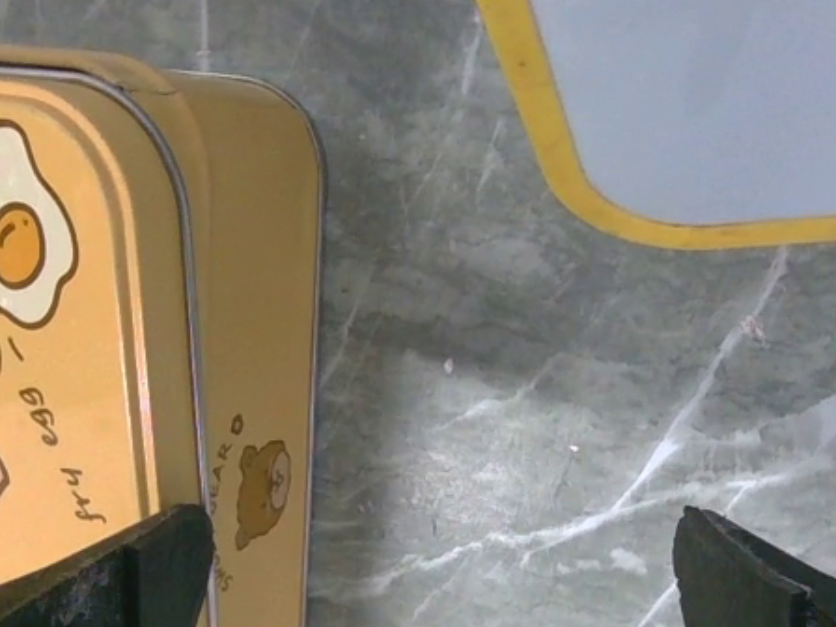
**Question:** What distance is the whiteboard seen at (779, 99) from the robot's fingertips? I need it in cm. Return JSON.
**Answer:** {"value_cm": 8.8}

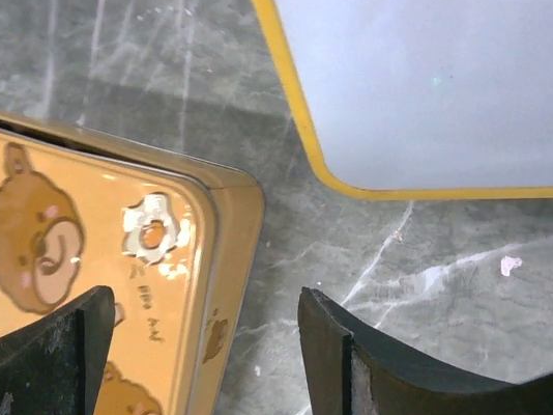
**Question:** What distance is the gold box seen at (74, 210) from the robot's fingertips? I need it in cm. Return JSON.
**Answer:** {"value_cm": 10.5}

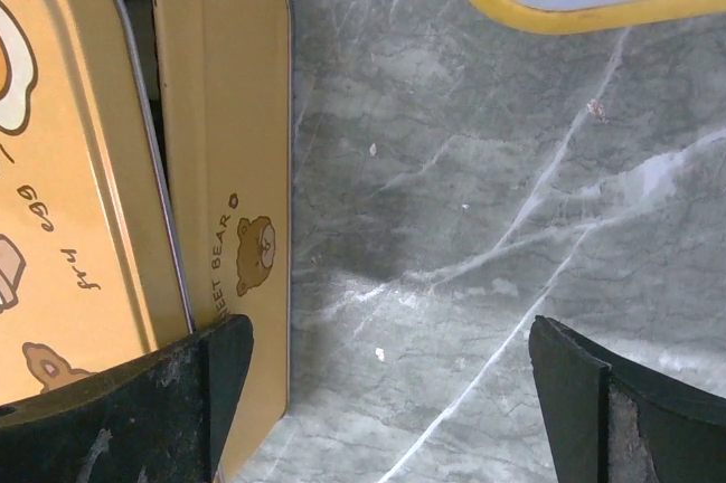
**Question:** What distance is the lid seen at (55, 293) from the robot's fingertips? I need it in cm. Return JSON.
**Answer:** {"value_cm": 8.9}

